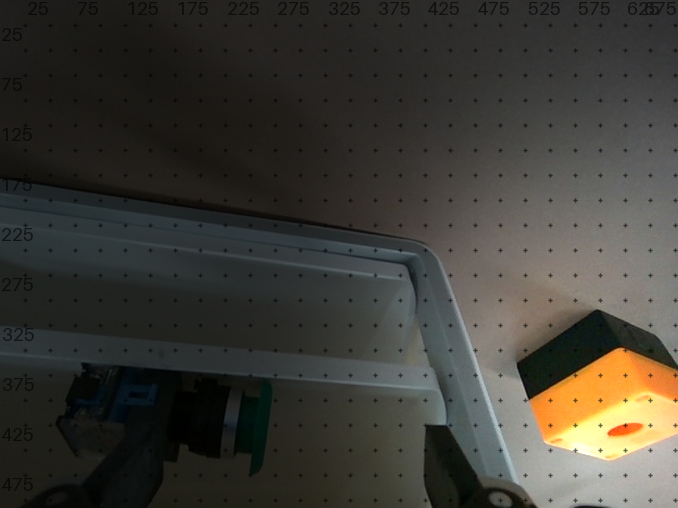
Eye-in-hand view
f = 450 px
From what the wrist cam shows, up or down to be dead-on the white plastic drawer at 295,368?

up

